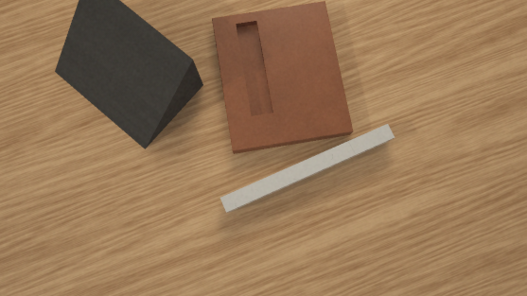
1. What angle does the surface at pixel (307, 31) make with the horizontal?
0°
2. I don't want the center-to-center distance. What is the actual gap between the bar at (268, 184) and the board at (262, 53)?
0.005 m
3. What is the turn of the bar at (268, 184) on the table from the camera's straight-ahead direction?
64°
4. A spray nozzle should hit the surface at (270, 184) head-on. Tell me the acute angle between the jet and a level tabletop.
89°
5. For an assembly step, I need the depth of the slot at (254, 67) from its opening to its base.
0.006 m
